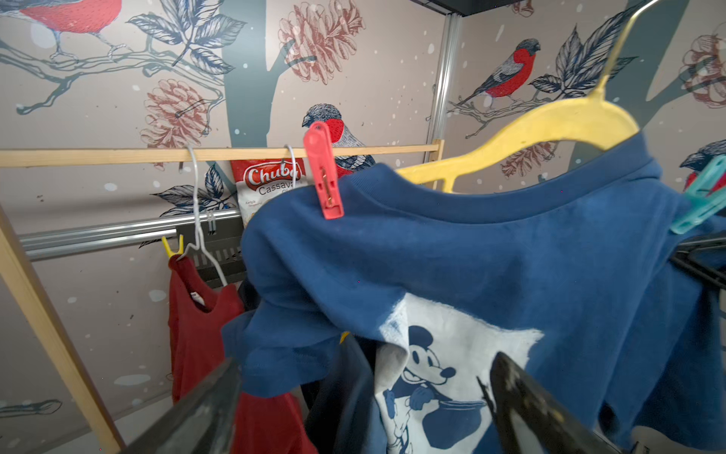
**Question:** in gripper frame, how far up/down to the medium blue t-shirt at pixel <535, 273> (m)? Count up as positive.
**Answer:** -0.028

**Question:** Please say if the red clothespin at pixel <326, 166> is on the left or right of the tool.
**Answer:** left

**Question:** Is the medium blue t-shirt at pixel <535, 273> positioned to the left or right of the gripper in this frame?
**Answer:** right

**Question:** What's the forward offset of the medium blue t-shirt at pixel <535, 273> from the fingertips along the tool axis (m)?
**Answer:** 0.088

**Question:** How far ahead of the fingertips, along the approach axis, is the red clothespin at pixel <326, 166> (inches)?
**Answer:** 3.3

